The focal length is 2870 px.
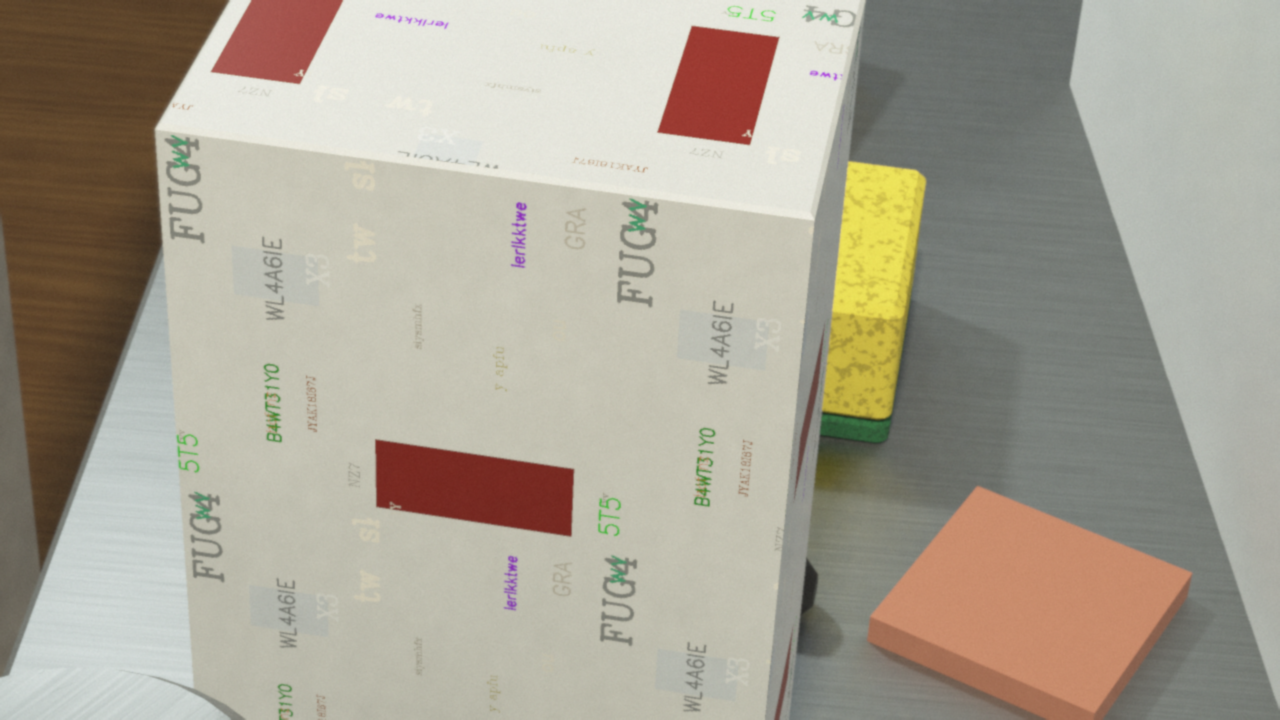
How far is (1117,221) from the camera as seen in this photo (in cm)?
73.0

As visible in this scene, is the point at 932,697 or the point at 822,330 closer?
the point at 822,330

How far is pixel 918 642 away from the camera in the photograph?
0.595 meters

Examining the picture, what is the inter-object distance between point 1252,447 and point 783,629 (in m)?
0.153

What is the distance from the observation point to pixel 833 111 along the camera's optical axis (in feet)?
1.462

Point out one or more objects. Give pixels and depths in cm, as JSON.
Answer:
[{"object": "tile", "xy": [1030, 608], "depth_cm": 60.3}]

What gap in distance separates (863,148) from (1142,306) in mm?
92

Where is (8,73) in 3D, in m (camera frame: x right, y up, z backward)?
(-0.505, 0.229, -2.294)

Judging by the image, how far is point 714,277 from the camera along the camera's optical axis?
433 mm

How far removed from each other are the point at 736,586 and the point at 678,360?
0.151 ft

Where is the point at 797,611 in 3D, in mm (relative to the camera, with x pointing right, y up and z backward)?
(30, -48, -547)

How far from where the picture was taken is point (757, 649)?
476mm

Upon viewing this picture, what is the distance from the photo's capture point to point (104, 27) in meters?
2.356

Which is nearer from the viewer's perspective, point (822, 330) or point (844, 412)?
point (822, 330)

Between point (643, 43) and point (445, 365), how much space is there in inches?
2.39

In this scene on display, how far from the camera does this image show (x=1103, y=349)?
0.688 m

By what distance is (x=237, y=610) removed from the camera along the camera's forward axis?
492 mm

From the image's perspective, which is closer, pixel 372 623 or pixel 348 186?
pixel 348 186
